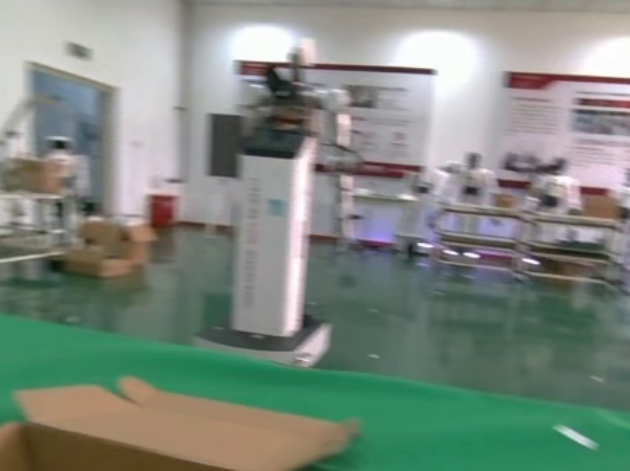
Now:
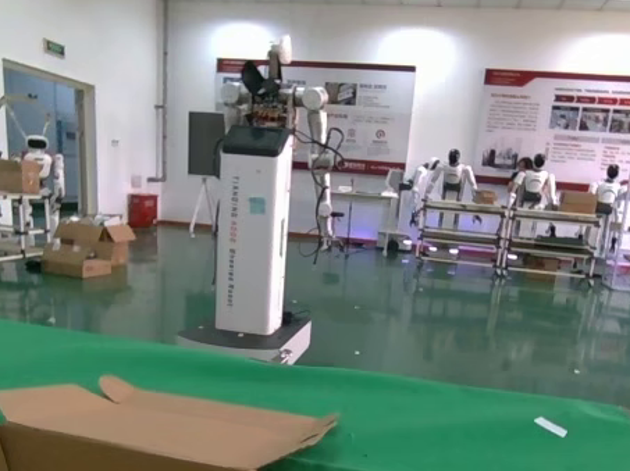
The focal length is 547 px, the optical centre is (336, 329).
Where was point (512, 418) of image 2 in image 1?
[532, 426]
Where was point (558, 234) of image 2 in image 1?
[578, 238]
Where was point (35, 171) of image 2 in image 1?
[57, 172]
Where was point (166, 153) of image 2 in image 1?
[187, 154]
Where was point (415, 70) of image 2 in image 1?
[435, 73]
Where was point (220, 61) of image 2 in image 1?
[241, 64]
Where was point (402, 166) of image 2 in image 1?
[421, 169]
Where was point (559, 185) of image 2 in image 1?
[580, 189]
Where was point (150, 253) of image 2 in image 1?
[170, 254]
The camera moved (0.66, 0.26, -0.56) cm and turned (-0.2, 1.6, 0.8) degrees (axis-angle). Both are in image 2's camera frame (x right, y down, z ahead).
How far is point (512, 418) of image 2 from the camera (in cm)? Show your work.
Same point in image 1: (532, 426)
Lens distortion: small
Without the rotation = (532, 426) rotated by (0.2, -1.6, -0.8) degrees = (516, 421)
Parallax in x = 516 - 512 = 4 px, too small to triangulate
Depth ≈ 68.3 cm
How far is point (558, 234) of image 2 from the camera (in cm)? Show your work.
Same point in image 1: (578, 238)
Lens distortion: small
Without the rotation = (578, 238) rotated by (0.2, -1.6, -0.8) degrees = (559, 234)
Parallax in x = 559 - 558 = 1 px, too small to triangulate
Depth ≈ 588.7 cm
